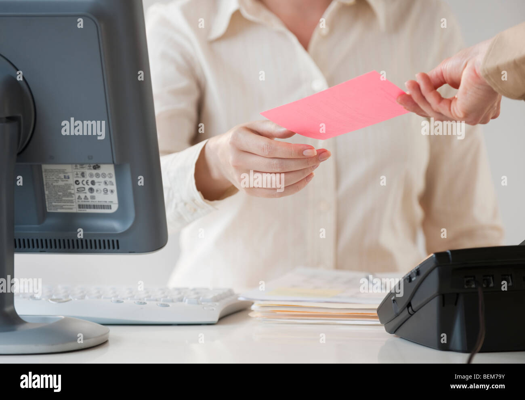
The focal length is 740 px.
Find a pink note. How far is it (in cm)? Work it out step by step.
Location: (340, 107)
Endpoints: (261, 115), (403, 92)
Size in pixels = sqrt((403 - 261)^2 + (115 - 92)^2) = 144 px
Physical size ≈ 17.2 cm
Distance from the camera = focal length * physical size / size in pixels = 740 * 17.2 / 144 = 88.4 cm
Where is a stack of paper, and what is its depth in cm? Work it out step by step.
Location: (319, 297)
Endpoints: (239, 297), (385, 294)
Size in pixels = sqrt((385 - 239)^2 + (297 - 294)^2) = 146 px
Physical size ≈ 19.3 cm
Distance from the camera = focal length * physical size / size in pixels = 740 * 19.3 / 146 = 97.8 cm
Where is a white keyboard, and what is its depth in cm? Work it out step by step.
Location: (132, 304)
Endpoints: (15, 302), (248, 306)
Size in pixels = sqrt((248 - 15)^2 + (306 - 302)^2) = 233 px
Physical size ≈ 30.7 cm
Distance from the camera = focal length * physical size / size in pixels = 740 * 30.7 / 233 = 97.5 cm
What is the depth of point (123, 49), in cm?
84.0
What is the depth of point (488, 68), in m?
0.855
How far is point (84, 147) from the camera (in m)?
0.865
